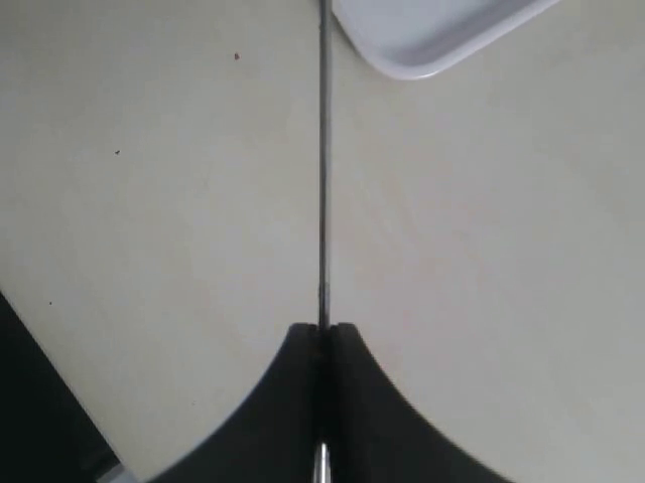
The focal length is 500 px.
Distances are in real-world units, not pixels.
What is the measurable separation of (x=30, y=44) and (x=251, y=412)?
0.857ft

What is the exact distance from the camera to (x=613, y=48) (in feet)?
0.866

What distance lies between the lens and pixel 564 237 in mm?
257

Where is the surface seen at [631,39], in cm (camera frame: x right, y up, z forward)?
(16.4, 9.6, 26.4)

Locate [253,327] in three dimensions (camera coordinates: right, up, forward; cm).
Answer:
(-3.4, -5.4, 25.2)

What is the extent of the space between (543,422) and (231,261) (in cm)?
17.7

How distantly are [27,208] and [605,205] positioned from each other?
29.6 cm

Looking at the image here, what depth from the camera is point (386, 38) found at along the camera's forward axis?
10.33 inches

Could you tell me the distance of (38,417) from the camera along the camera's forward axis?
25.2 centimetres

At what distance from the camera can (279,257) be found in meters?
0.255

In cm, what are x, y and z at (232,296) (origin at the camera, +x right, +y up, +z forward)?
(-4.5, -3.8, 25.3)

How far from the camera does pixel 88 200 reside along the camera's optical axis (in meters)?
0.256

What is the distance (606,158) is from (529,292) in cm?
8.1

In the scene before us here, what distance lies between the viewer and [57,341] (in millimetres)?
252

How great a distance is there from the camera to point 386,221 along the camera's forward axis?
0.841 ft

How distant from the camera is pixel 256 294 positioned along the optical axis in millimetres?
254

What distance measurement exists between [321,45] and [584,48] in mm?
138

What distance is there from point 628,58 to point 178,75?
236 millimetres
